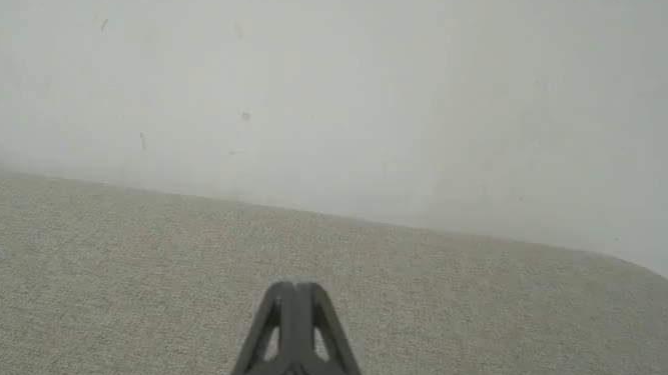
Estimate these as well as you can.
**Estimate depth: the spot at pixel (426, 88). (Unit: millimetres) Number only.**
526

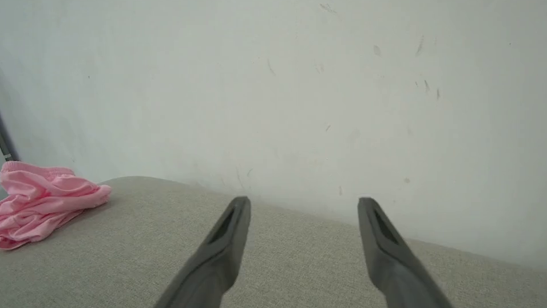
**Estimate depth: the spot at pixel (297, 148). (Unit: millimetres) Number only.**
580

